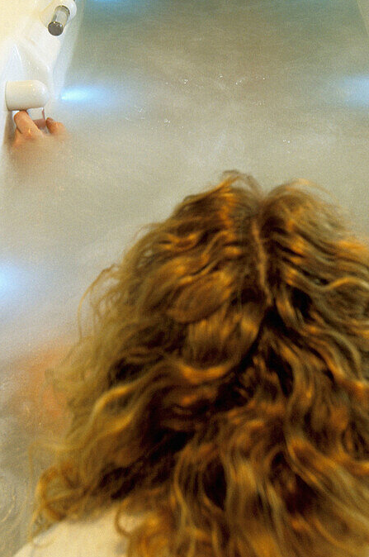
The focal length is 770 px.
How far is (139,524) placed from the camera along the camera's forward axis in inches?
21.6

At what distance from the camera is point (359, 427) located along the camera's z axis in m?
0.54

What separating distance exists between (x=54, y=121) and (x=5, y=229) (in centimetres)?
33

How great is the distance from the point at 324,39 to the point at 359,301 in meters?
1.31

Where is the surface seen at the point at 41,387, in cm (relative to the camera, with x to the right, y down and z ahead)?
(-18, 13, 98)

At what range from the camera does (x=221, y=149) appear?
1.40 meters

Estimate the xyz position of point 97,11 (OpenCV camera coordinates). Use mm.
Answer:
(-219, -671, 1880)

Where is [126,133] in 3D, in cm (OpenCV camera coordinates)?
(-11, -28, 145)

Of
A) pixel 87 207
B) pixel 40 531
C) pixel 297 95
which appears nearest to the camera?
pixel 40 531

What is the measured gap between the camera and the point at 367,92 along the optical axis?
60.2 inches

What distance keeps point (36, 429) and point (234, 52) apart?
1085 millimetres

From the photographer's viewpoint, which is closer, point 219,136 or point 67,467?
point 67,467

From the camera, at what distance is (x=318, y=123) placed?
1454 mm

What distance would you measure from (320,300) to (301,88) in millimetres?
1102

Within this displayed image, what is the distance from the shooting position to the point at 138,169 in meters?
1.36

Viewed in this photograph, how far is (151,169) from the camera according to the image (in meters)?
1.35

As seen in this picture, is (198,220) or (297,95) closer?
(198,220)

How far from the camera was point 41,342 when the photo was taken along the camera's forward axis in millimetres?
1041

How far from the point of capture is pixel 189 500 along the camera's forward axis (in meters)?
0.52

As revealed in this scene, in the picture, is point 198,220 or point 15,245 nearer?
point 198,220

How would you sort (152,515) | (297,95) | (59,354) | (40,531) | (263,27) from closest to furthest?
(152,515), (40,531), (59,354), (297,95), (263,27)

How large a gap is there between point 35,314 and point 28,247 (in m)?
0.14

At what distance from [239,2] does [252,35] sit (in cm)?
22
